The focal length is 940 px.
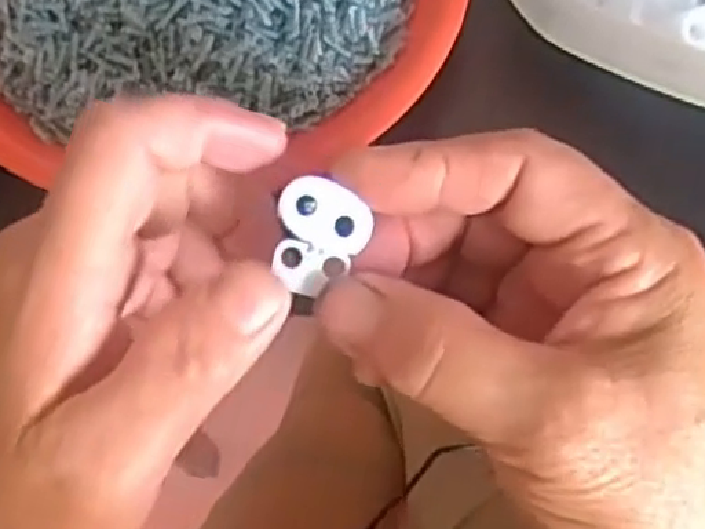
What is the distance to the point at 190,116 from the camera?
0.682 ft

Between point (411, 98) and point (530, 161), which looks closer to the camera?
point (530, 161)

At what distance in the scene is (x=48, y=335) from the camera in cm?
19.6

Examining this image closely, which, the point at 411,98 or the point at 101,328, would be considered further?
the point at 411,98

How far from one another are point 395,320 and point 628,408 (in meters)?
0.052

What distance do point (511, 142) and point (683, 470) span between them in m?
0.079

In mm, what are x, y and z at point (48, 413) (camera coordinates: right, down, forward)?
(-64, 32, 196)

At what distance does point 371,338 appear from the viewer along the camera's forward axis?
0.209 m

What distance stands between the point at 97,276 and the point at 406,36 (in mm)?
165

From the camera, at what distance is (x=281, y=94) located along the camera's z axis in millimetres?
321

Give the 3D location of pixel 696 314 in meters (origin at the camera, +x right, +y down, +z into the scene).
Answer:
(0.074, 0.011, 0.206)

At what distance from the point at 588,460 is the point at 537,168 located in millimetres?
64

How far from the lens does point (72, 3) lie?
1.051 ft

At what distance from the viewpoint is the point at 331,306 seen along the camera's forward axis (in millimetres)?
215

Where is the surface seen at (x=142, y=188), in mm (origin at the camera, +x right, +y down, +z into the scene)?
(-46, -17, 204)

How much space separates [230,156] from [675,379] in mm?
109

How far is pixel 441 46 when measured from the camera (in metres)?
0.316

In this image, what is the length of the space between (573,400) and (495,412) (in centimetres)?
1.6

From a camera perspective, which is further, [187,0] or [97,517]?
[187,0]

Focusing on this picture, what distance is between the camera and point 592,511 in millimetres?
197

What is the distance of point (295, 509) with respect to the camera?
59.9 cm
